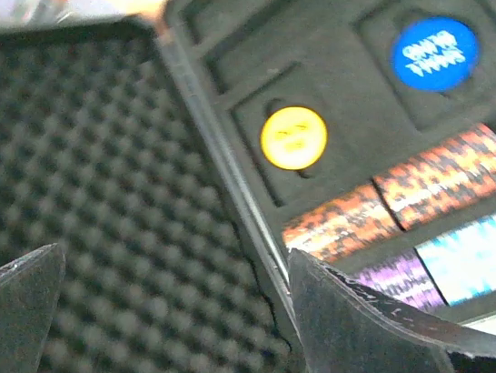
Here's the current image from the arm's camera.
L/R offset to the yellow disc from the tips?
[A] right: 85 mm
[B] left: 85 mm
Answer:
A
